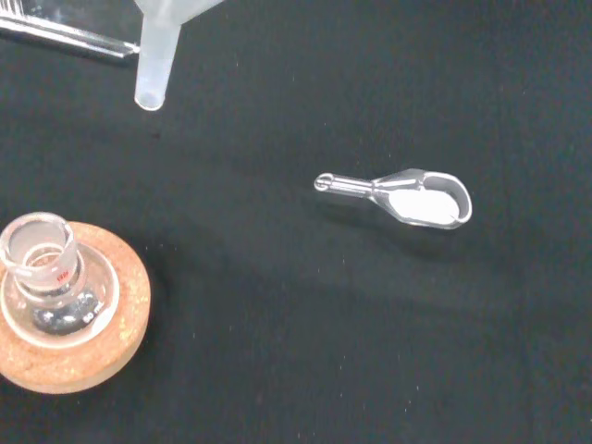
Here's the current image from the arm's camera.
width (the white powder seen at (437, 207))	2 cm
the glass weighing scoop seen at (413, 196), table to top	2 cm
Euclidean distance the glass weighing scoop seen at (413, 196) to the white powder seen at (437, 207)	2 cm
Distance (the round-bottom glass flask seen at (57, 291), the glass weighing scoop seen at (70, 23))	21 cm
